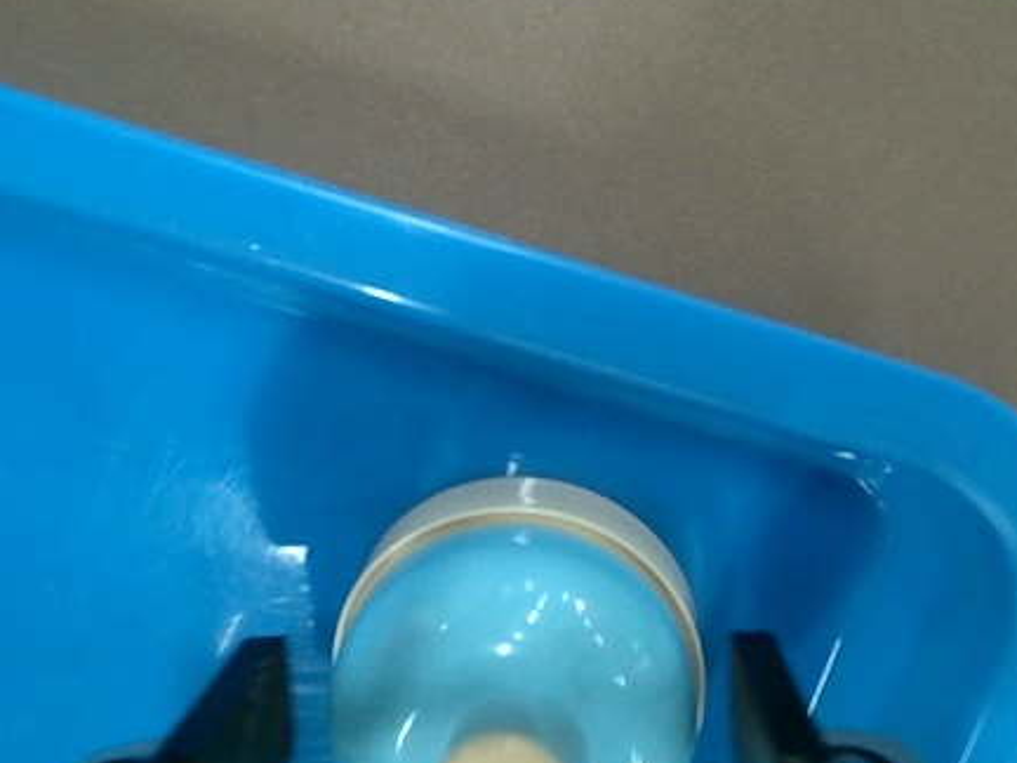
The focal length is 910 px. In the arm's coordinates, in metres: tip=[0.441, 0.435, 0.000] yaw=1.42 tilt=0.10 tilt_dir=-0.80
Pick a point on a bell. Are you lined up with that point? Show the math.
Bell: pixel (519, 667)
Where the gripper would land: (507, 662)
Offset right in the image ≈ 0.005 m
Offset up in the image ≈ 0.018 m
Image right, in the arm's axes = (cos(yaw), sin(yaw)) = (cos(1.42), sin(1.42)) = (0.150, 0.989)
Image up, in the arm's axes = (-sin(yaw), cos(yaw)) = (-0.989, 0.150)
Move = offset right × image right + offset up × image up = 0.005 × (0.150, 0.989) + 0.018 × (-0.989, 0.150) = (-0.017, 0.008) m
Target = tip + move = (0.441, 0.435) + (-0.017, 0.008) = (0.424, 0.443) m
Length of the move = √((-0.017)² + 0.008²) = 0.019 m
Lined up (within 0.02 m)? 0.019 < 0.02, so yes
